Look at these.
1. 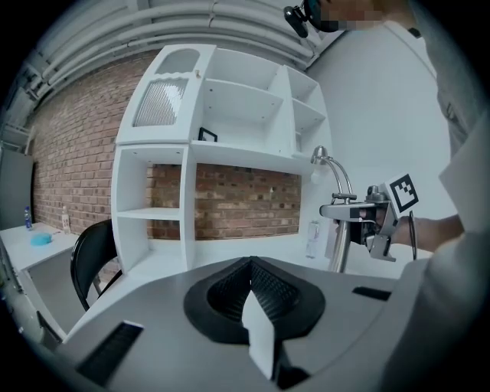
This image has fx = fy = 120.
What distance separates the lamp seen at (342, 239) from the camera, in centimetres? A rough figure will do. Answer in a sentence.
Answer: Its depth is about 18cm.
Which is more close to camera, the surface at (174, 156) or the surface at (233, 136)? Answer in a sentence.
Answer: Pretty sure it's the surface at (174, 156).
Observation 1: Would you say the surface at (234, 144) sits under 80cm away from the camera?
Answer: Yes.
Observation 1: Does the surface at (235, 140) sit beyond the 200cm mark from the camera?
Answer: No.
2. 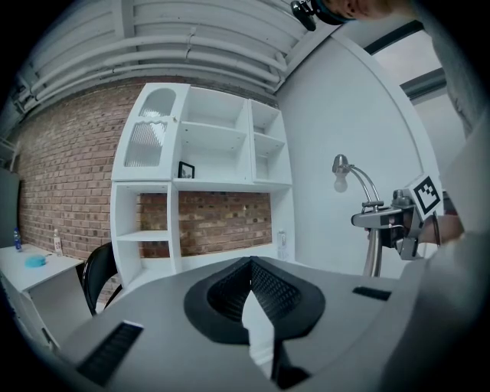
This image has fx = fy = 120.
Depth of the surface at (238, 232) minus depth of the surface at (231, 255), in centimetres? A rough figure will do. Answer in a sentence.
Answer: The gap is 11cm.
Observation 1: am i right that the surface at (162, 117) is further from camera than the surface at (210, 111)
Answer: No.
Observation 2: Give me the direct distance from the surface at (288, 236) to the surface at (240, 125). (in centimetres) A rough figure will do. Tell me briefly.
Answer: Estimated: 87cm.
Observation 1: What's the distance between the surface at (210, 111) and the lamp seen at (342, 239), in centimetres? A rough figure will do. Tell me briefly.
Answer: Somewhere around 80cm.
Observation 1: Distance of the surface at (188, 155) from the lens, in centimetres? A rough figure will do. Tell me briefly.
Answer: 37cm from the camera.
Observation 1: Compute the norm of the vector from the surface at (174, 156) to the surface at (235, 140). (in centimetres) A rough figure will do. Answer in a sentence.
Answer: It comes to 36cm.
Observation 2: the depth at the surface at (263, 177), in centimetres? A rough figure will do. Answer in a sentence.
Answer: It's about 93cm away.
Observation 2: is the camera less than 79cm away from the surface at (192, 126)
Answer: Yes.
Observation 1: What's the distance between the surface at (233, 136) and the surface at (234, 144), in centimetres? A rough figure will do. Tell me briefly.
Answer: Close to 29cm.
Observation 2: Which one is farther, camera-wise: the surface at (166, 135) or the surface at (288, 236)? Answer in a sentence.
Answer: I'd go with the surface at (288, 236).
